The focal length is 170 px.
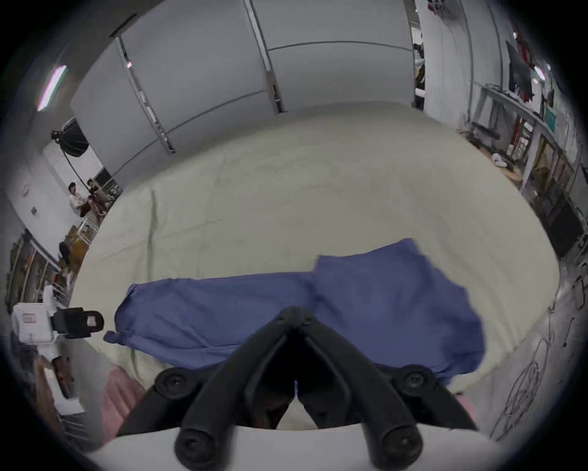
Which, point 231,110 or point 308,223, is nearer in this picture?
point 308,223

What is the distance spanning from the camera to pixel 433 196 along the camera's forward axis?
10.74 inches

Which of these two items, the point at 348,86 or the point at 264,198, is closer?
the point at 264,198

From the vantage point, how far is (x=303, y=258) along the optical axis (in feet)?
0.862

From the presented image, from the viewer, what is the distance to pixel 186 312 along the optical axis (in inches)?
9.58

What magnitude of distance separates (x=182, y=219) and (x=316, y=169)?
1.189 feet

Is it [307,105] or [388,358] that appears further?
[307,105]

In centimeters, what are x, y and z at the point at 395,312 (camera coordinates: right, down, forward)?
(12.9, 9.8, 18.4)

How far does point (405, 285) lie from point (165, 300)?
0.414 m

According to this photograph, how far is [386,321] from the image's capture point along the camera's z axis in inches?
7.11

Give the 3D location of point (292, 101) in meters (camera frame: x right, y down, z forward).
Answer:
(-0.007, -0.989, 1.044)

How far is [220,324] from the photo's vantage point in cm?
22.6

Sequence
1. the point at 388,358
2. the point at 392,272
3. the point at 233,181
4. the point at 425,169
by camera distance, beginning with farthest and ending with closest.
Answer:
the point at 233,181 > the point at 425,169 > the point at 392,272 > the point at 388,358

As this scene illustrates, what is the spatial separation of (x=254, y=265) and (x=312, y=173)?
0.793ft

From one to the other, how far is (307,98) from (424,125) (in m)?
0.897

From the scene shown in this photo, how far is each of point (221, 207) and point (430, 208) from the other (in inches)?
17.40

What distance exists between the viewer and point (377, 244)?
0.247 m

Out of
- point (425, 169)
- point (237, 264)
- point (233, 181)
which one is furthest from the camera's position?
point (233, 181)

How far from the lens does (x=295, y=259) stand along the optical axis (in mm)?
264

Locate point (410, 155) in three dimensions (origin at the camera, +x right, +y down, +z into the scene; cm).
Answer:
(30.8, -21.2, 36.1)

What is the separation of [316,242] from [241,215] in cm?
17.0

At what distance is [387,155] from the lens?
1.219 feet

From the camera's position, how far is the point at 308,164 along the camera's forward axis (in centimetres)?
40.3
